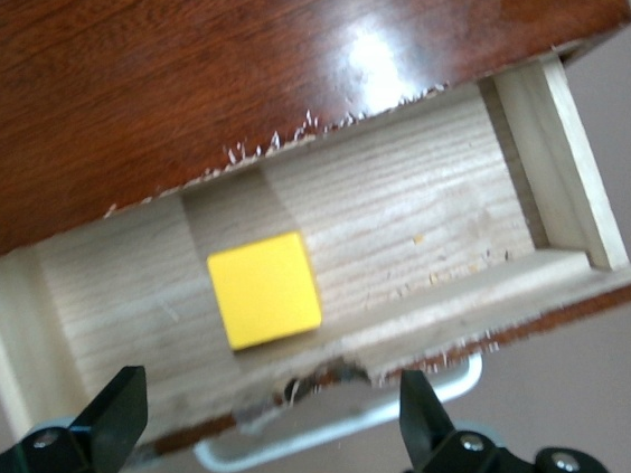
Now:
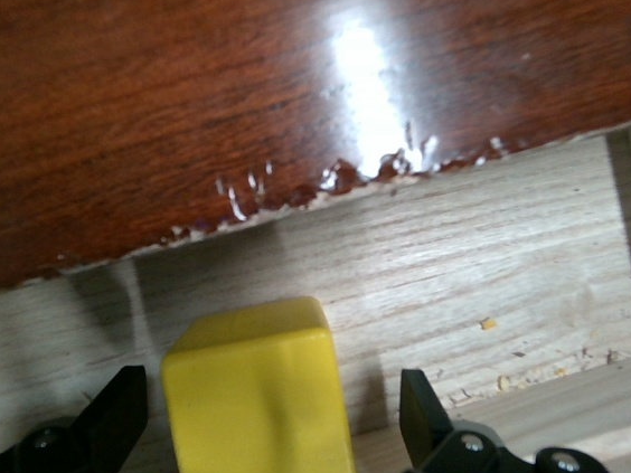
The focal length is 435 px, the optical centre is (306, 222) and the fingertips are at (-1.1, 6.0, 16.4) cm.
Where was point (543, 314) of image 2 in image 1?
[456, 230]
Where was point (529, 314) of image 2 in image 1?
[446, 231]
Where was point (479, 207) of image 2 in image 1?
[403, 162]
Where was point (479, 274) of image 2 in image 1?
[408, 207]
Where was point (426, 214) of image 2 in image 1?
[368, 170]
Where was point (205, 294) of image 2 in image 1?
[232, 234]
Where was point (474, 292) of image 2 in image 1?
[406, 219]
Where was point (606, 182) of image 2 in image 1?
[490, 137]
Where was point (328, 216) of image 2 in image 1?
[304, 178]
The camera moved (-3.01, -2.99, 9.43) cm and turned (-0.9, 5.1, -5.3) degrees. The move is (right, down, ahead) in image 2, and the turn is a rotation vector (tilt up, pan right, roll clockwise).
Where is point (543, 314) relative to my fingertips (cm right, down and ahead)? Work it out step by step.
In image 1: (456, 230)
Lens distortion: small
Without the rotation = (456, 230) rotated by (0.9, -5.1, 5.3) degrees = (413, 235)
Disparity in x = 413 - 543 = -130 px
Pixels from centre = 413 - 306 = 107 px
Depth = (focal length * move right - pixels from centre * move ahead) / disparity = (435 * (-3.01) - 107 * 9.43) / (-130) = (-1309.35 - 1009.01) / (-130) = -2318.36 / (-130) = 17.8 cm
Right of the camera = (x - centre x) * depth / focal length = (543 - 306) * 17.8 / 435 = 9.7 cm
Down from the camera = (y - centre y) * depth / focal length = (314 - 222) * 17.8 / 435 = 3.8 cm
From the fingertips = (right, down, depth) - fingertips = (9.7, 3.8, 17.8) - (-1.1, 6.0, 16.4) = (10.8, -2.2, 1.4) cm
Would closing now pinch that exact spot? no
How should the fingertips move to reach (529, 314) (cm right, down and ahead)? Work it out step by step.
In image 1: (446, 231)
Lens distortion: small
Without the rotation = (446, 231) rotated by (0.9, -5.1, 5.3) degrees = (403, 235)
Disparity in x = 403 - 529 = -126 px
Pixels from centre = 403 - 306 = 97 px
Depth = (focal length * move right - pixels from centre * move ahead) / disparity = (435 * (-3.01) - 97 * 9.43) / (-126) = (-1309.35 - 914.71) / (-126) = -2224.06 / (-126) = 17.7 cm
Right of the camera = (x - centre x) * depth / focal length = (529 - 306) * 17.7 / 435 = 9.1 cm
Down from the camera = (y - centre y) * depth / focal length = (314 - 222) * 17.7 / 435 = 3.7 cm
From the fingertips = (right, down, depth) - fingertips = (9.1, 3.7, 17.7) - (-1.1, 6.0, 16.4) = (10.2, -2.3, 1.3) cm
Would closing now pinch that exact spot? no
